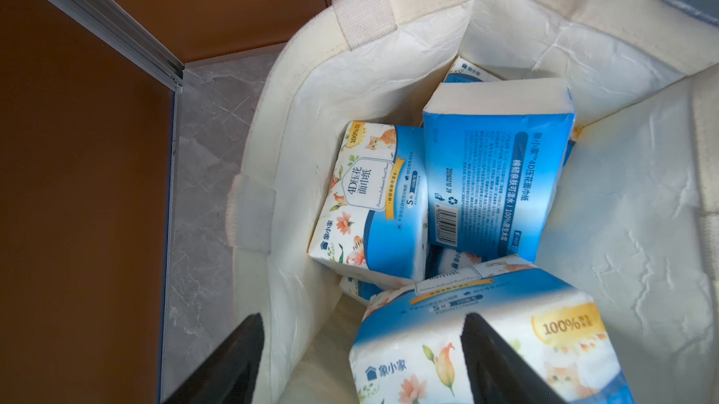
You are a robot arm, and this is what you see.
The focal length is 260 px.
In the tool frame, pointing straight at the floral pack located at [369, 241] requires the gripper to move down.
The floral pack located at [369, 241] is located 11 cm from the end effector's fingertips.
